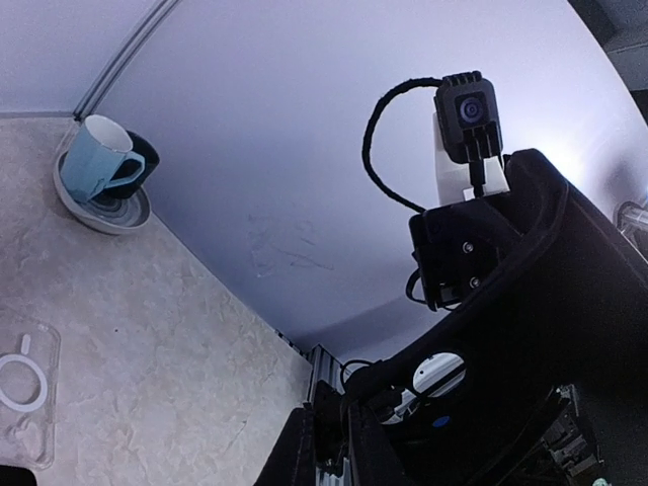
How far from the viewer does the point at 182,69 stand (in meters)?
0.608

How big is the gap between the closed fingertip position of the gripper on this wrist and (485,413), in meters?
0.049

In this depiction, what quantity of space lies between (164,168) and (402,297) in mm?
553

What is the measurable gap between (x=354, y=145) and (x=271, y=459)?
61.7 centimetres

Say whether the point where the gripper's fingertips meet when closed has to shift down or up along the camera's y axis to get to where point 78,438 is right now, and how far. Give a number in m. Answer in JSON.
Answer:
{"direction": "down", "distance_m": 0.126}

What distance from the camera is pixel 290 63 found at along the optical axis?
0.598 metres

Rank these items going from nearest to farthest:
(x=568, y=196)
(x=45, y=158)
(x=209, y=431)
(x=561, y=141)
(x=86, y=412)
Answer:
(x=568, y=196) → (x=86, y=412) → (x=209, y=431) → (x=45, y=158) → (x=561, y=141)

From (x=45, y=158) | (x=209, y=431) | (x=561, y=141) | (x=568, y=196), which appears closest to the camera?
(x=568, y=196)

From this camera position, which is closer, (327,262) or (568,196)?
(568,196)

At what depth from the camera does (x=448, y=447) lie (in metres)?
0.095

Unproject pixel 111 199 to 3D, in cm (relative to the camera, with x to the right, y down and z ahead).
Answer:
(-34.3, -7.1, 50.3)

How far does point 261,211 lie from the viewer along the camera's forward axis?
68.2 centimetres

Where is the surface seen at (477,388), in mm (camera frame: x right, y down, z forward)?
(46, 43, 95)

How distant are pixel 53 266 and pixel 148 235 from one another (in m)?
0.214

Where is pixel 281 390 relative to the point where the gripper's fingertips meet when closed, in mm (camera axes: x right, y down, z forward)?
(-71, 185, 448)

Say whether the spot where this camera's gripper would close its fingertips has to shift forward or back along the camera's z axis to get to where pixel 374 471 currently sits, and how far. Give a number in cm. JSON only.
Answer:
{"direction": "back", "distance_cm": 3.3}

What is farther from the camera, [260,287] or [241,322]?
[260,287]

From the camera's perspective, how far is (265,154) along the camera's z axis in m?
0.650

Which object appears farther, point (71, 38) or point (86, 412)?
point (71, 38)

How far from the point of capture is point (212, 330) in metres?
0.519

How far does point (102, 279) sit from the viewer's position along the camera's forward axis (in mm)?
402

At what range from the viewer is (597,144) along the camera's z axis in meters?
0.598

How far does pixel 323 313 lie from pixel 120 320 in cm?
43.4

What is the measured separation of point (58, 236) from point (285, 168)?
0.412 metres

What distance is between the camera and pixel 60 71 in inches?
18.58

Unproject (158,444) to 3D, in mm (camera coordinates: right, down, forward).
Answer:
(-173, 209, 303)

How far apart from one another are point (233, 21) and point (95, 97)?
0.334m
